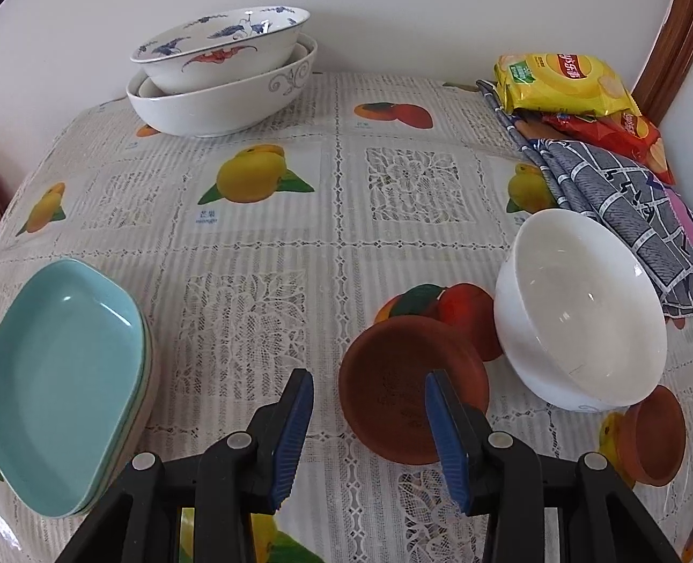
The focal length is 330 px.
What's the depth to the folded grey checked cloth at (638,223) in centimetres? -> 17.7
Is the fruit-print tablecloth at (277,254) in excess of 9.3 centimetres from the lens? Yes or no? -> yes
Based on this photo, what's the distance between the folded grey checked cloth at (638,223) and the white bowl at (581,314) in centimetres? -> 9.2
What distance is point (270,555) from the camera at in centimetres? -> 11.9
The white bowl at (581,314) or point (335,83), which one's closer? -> white bowl at (581,314)
